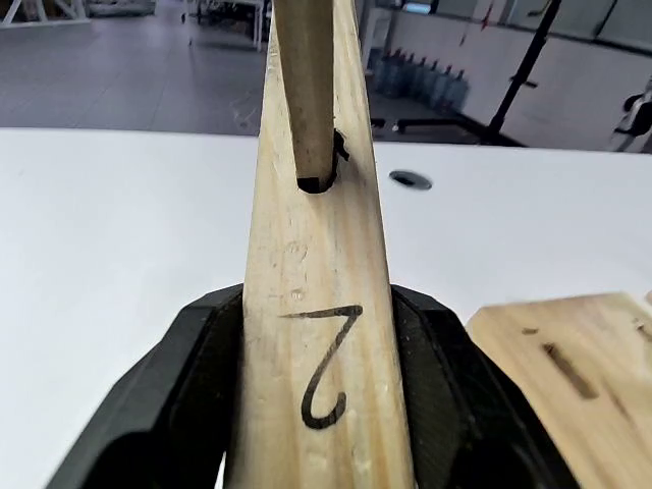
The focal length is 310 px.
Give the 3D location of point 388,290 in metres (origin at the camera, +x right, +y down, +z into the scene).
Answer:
(0.018, 0.007, 0.086)

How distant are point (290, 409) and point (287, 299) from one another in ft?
0.089

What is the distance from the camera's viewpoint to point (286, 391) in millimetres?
74

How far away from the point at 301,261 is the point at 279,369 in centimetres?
3.0

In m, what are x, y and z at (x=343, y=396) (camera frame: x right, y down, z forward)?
(0.004, 0.031, 0.072)

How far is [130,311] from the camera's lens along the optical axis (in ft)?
0.664

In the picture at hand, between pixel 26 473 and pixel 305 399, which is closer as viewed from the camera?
pixel 305 399

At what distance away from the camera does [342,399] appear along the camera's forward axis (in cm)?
7.2

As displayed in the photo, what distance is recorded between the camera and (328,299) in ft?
0.272

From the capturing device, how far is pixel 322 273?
86mm

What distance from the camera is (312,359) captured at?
77 mm

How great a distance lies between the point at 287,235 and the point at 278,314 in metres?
0.024

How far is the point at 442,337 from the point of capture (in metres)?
0.067

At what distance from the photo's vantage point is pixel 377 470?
0.066m

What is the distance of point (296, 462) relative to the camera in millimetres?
67

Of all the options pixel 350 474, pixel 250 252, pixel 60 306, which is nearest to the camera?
pixel 350 474

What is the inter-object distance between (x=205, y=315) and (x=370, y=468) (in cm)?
5.0

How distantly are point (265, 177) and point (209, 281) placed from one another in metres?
0.150

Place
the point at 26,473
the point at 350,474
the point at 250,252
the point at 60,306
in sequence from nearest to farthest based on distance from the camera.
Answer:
1. the point at 350,474
2. the point at 250,252
3. the point at 26,473
4. the point at 60,306

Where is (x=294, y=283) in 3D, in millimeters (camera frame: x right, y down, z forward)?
(-9, 5, 86)

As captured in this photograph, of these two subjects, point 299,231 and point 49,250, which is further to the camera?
point 49,250

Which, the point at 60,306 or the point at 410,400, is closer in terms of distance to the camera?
the point at 410,400

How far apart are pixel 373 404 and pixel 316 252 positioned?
0.140ft
